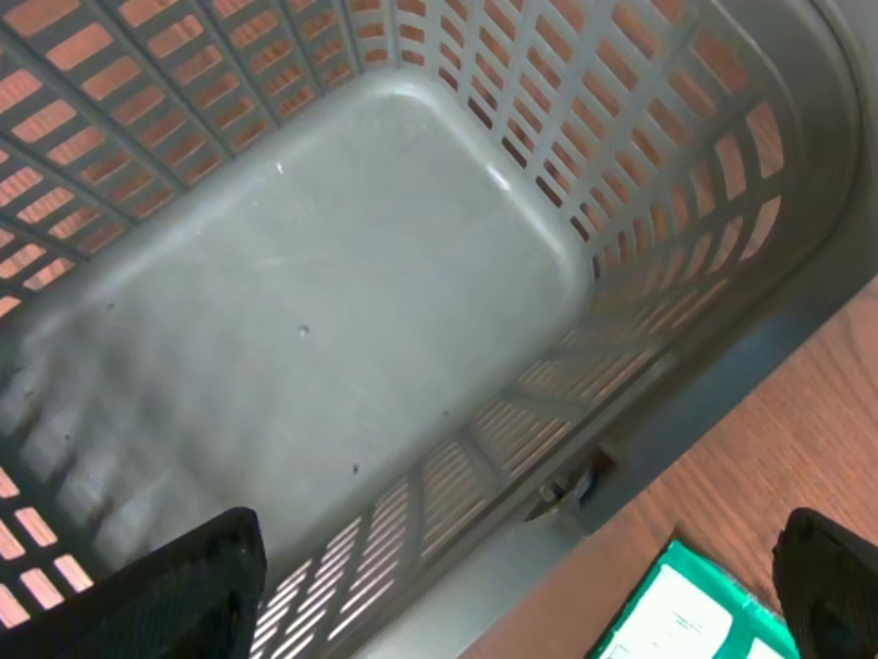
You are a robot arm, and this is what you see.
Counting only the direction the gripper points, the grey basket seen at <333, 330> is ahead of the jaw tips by 29.4 centimetres.
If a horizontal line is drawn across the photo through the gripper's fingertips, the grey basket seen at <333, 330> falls above it.
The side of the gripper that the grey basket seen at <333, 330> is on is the left.
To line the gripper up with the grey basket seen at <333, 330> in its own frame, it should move 12.6 centimetres to the left and 10.7 centimetres down.
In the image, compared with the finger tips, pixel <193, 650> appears lower.
